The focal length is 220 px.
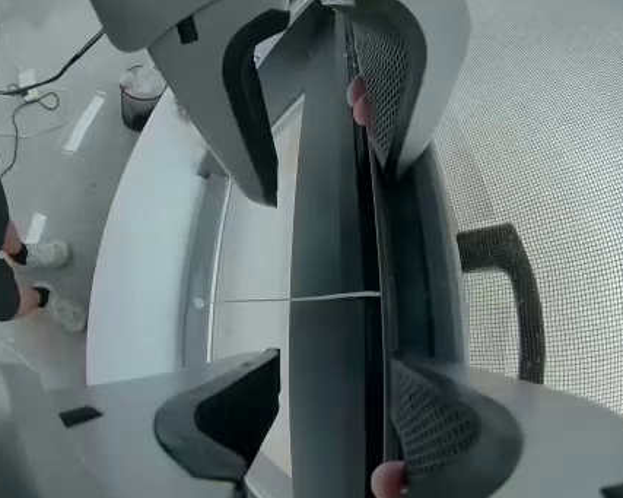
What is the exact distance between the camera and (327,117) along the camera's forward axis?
0.587 feet

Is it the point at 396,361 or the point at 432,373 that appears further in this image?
the point at 396,361

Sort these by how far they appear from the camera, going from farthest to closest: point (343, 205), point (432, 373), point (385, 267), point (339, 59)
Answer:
1. point (339, 59)
2. point (343, 205)
3. point (385, 267)
4. point (432, 373)

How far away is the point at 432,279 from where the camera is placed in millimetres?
101

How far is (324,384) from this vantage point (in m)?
0.132

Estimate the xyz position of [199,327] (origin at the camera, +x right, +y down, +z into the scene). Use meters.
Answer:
(-0.357, 0.247, 0.646)

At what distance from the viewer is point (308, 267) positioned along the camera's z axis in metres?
0.158

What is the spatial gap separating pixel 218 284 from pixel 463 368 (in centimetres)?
72.6

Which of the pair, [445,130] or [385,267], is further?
[445,130]

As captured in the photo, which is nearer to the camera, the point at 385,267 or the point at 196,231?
the point at 385,267

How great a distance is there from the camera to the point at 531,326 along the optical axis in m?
0.076

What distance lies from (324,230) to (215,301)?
64.9cm

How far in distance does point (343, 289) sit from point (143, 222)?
30.66 inches

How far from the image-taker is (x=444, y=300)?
0.313ft

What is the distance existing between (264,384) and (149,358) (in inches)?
30.59

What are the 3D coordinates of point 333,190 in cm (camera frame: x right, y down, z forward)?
(1.5, -4.1, 15.2)

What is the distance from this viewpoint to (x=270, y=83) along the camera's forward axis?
421 millimetres

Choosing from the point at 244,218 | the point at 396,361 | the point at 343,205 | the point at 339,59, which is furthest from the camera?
the point at 244,218

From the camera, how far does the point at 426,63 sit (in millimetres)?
60

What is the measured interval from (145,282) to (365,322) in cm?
77.0

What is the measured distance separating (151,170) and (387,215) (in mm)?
849

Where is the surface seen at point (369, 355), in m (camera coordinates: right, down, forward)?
(0.031, 0.059, 0.112)

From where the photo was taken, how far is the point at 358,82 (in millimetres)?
108
